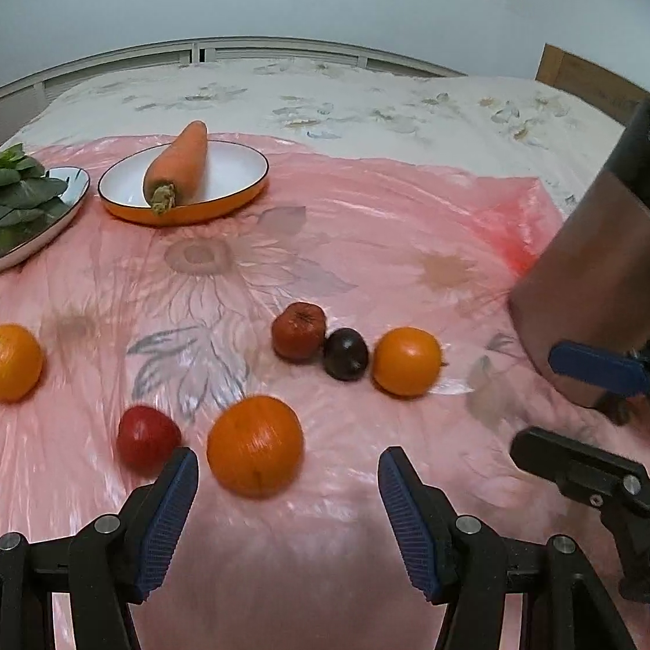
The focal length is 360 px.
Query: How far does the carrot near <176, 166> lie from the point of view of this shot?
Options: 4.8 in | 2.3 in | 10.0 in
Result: 10.0 in
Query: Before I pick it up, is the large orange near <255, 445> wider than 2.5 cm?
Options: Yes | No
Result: Yes
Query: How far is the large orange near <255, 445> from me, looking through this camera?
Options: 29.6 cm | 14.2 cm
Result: 14.2 cm
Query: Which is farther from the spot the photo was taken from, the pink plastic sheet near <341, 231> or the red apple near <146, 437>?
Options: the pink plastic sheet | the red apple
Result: the pink plastic sheet
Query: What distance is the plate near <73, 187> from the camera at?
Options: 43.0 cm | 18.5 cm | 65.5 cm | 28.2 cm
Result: 28.2 cm
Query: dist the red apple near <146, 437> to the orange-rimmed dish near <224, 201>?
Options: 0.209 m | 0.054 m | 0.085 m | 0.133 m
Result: 0.209 m
